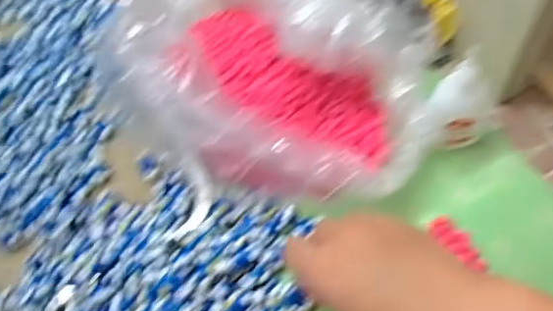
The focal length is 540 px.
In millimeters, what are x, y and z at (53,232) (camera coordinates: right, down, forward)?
(-153, 53, 394)

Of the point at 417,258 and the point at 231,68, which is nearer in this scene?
the point at 417,258

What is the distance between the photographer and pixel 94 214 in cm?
40.5

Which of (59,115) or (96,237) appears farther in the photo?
(59,115)

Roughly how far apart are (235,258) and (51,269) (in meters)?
0.126

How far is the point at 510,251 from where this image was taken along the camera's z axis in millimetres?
356

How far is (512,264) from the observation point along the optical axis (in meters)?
0.352

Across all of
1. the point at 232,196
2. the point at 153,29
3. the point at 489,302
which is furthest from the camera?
the point at 232,196

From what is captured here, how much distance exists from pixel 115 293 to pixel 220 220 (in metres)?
0.080

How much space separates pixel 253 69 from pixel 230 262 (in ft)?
0.506

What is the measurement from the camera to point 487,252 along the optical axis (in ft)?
1.176

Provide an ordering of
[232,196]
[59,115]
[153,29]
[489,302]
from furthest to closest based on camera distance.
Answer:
[59,115] → [232,196] → [153,29] → [489,302]

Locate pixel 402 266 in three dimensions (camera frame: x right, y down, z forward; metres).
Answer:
(0.060, 0.053, 0.253)

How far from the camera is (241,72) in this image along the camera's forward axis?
425 mm

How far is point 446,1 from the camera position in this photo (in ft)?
1.316

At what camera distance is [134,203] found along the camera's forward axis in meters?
0.409

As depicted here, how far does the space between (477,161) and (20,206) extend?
342 millimetres

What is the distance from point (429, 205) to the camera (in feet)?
1.235

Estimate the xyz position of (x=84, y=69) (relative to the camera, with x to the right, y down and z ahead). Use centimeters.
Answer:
(-15.9, -7.2, 47.4)

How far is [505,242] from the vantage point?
0.360 metres

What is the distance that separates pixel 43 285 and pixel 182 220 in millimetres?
99

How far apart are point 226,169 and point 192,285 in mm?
84

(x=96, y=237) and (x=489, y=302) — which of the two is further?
(x=96, y=237)
